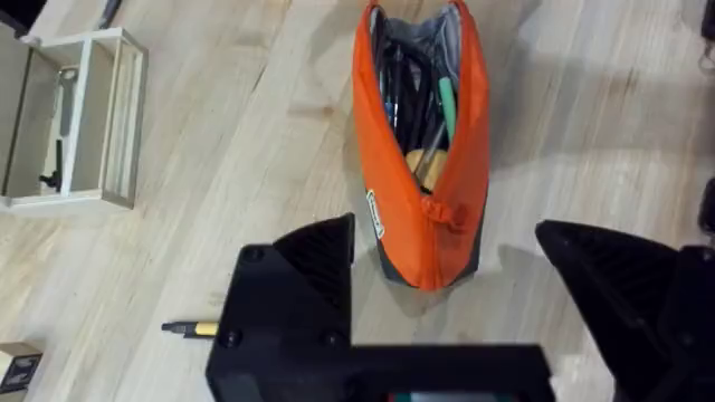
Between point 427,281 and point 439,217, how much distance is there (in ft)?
0.18

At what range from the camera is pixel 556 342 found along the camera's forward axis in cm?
31.6

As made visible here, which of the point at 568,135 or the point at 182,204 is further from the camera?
the point at 182,204

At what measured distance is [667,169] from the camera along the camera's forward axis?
0.33 meters

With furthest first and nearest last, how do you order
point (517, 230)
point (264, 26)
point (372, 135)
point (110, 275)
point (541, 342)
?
1. point (264, 26)
2. point (110, 275)
3. point (517, 230)
4. point (541, 342)
5. point (372, 135)

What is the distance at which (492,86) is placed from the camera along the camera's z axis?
1.237 ft

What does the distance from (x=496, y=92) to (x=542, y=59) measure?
0.05 metres

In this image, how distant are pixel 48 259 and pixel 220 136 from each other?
0.21 meters

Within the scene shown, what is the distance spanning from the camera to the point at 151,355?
368 millimetres

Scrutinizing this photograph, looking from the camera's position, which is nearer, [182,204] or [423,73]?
[423,73]

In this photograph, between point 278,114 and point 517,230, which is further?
point 278,114

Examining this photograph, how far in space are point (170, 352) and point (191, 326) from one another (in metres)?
0.03

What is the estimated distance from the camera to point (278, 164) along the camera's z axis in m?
0.39

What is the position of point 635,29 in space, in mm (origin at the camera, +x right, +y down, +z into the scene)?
(254, -160, 368)

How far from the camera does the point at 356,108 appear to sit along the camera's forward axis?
0.975ft

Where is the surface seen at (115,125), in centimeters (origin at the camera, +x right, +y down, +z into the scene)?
(-24.9, -8.3, 42.4)

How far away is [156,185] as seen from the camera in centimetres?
41.1

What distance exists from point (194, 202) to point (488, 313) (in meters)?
0.29

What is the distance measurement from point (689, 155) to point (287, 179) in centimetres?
34.4

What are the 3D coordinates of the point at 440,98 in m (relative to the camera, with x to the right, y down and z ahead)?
(0.073, -0.090, 0.344)

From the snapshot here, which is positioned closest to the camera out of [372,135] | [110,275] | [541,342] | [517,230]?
[372,135]

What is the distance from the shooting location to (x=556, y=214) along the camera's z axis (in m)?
0.34

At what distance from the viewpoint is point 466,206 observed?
0.937 feet
